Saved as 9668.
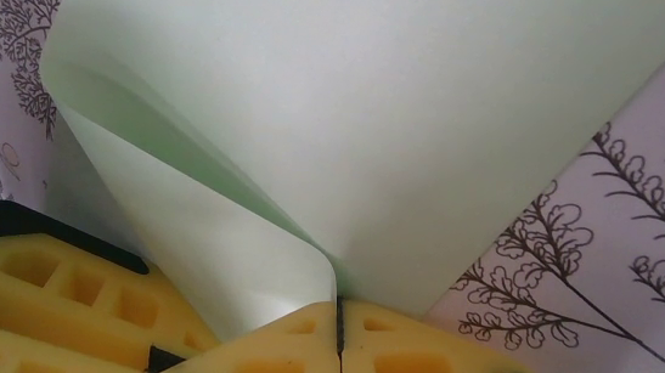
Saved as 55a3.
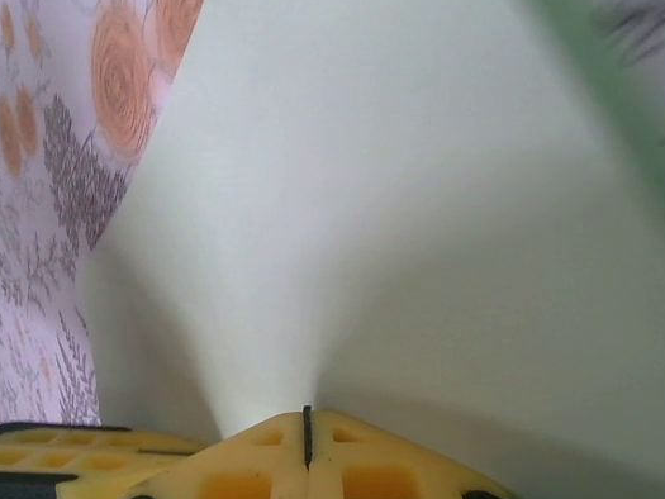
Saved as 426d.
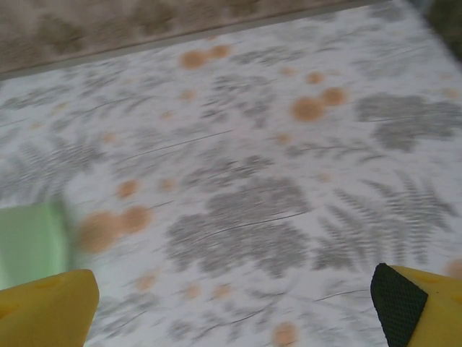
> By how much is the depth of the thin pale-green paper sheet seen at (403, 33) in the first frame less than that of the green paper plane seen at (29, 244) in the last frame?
0.232 m.
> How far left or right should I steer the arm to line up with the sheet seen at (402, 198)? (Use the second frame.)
Right: 0.013 m.
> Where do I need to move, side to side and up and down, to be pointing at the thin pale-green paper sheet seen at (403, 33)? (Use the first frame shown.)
Right: 0.009 m, then up: 0.057 m.
